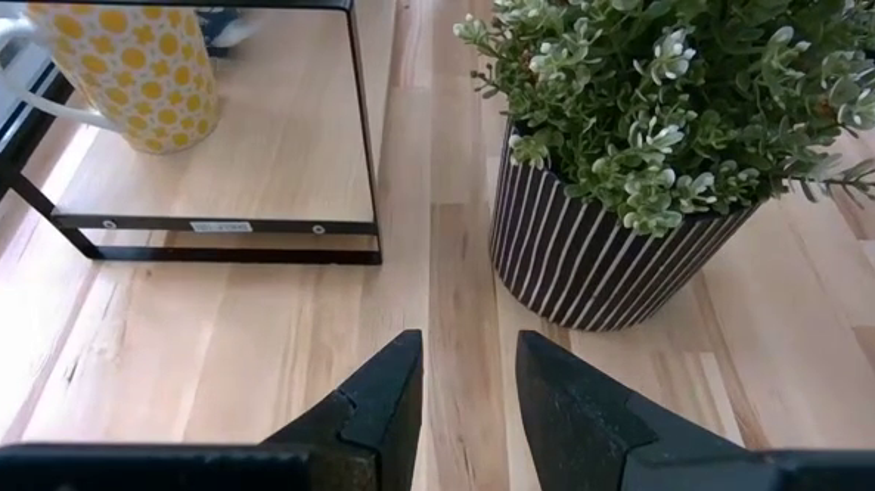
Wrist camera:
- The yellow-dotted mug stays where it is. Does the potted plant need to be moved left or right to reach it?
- left
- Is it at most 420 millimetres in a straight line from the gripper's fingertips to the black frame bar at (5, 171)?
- yep
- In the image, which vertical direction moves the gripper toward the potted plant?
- up
